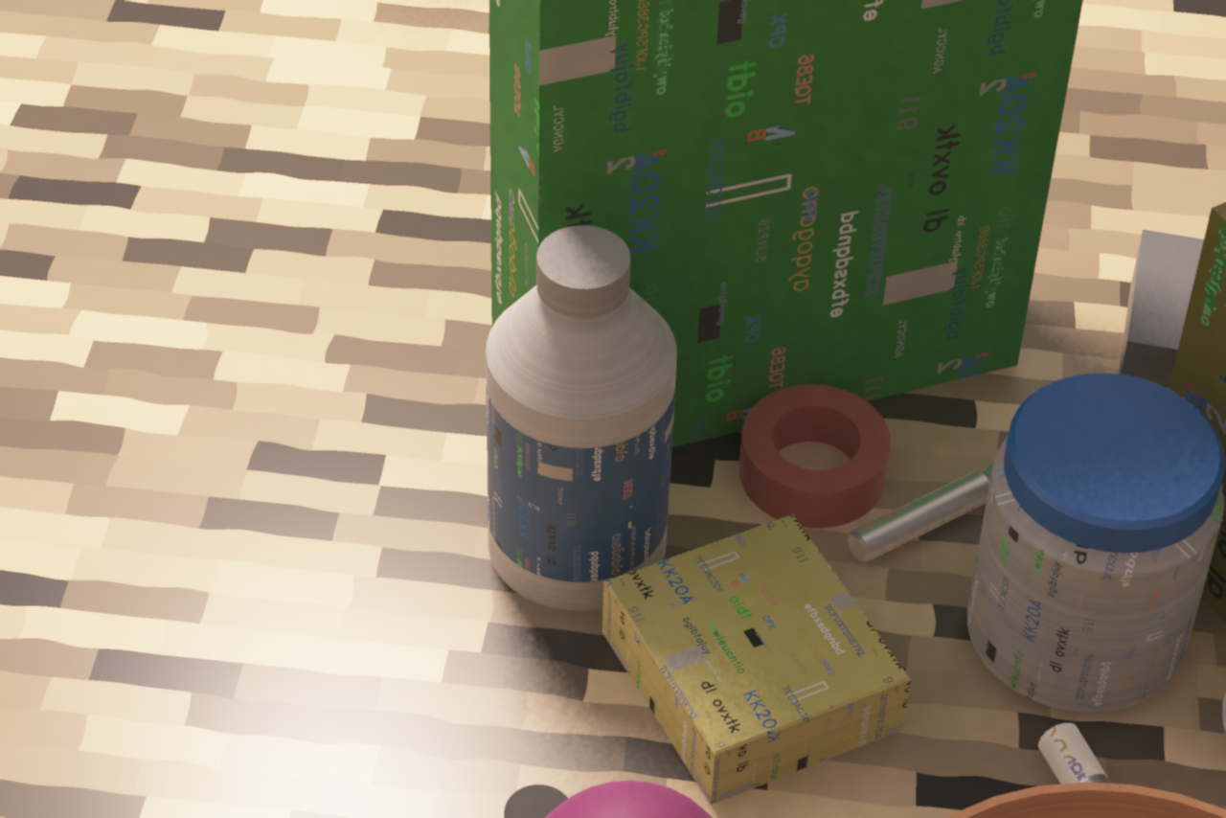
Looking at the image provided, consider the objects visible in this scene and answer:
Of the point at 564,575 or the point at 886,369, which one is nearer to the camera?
the point at 564,575

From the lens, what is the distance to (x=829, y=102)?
3.074ft

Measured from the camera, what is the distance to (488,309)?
108.2 centimetres

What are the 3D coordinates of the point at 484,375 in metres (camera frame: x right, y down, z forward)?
(-0.048, -0.012, 1.057)

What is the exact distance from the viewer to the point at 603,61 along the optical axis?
891 millimetres

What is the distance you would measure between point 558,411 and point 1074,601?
0.18m

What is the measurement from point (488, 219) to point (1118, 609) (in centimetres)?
33.1

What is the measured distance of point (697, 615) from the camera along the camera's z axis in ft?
3.09

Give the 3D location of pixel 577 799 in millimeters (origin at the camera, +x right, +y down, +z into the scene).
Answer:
(-11, 118, 849)

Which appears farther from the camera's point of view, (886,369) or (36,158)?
(36,158)

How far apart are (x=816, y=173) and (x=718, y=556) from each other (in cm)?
13.5

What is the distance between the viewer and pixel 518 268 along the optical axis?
97.3cm

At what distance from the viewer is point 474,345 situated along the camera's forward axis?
3.506ft

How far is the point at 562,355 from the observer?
2.973ft

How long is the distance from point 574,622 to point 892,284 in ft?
0.55

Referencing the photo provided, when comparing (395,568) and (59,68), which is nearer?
(395,568)

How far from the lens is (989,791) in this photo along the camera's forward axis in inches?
36.56
